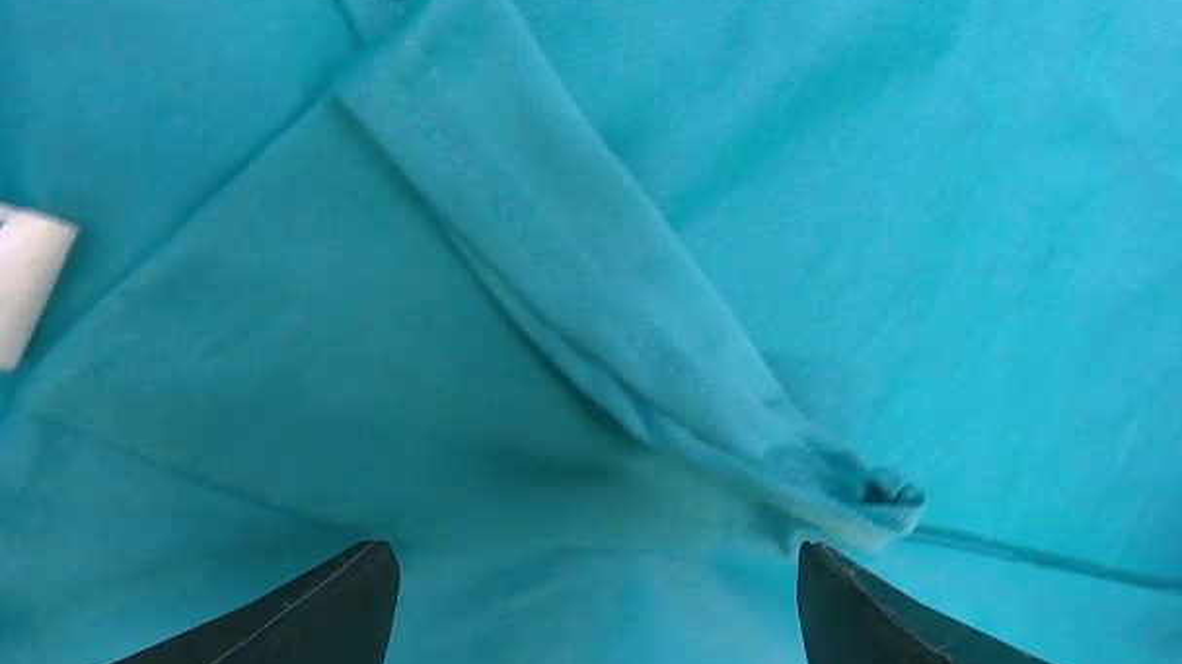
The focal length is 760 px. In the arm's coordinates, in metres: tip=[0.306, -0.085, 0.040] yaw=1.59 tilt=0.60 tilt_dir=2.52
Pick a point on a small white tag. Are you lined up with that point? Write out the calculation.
Small white tag: pixel (36, 240)
Spot straight below the gripper: (551, 495)
Offset right in the picture ≈ -0.084 m
Offset up in the picture ≈ 0.061 m
Picture right, in the arm's axes = (cos(yaw), sin(yaw)) = (cos(1.59), sin(1.59)) = (-0.019, 1.000)
Picture up, in the arm's axes = (-sin(yaw), cos(yaw)) = (-1.000, -0.019)
Move = offset right * picture right + offset up * picture up = -0.084 * (-0.019, 1.000) + 0.061 * (-1.000, -0.019) = (-0.059, -0.085) m
New position = tip + move = (0.306, -0.085) + (-0.059, -0.085) = (0.247, -0.170) m
Distance to move = sqrt((-0.059)^2 + (-0.085)^2) = 0.103 m
Lined up (within 0.02 m)? 0.103 >= 0.02, so no
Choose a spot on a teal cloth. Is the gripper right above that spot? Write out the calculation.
Teal cloth: pixel (581, 283)
Spot straight below the gripper: (551, 495)
Offset right in the picture ≈ 0.008 m
Offset up in the picture ≈ 0.048 m
Picture right, in the arm's axes = (cos(yaw), sin(yaw)) = (cos(1.59), sin(1.59)) = (-0.019, 1.000)
Picture up, in the arm's axes = (-sin(yaw), cos(yaw)) = (-1.000, -0.019)
Move = offset right * picture right + offset up * picture up = 0.008 * (-0.019, 1.000) + 0.048 * (-1.000, -0.019) = (-0.048, 0.007) m
New position = tip + move = (0.306, -0.085) + (-0.048, 0.007) = (0.258, -0.078) m
Distance to move = sqrt((-0.048)^2 + 0.007^2) = 0.049 m
Lined up (within 0.02 m)? 0.049 >= 0.02, so no
